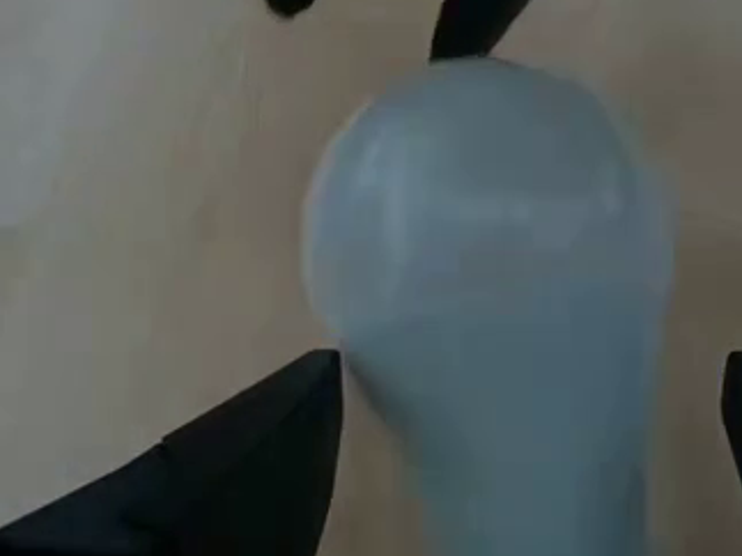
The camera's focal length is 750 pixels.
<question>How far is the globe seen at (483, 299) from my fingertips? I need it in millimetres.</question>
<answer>15 millimetres</answer>
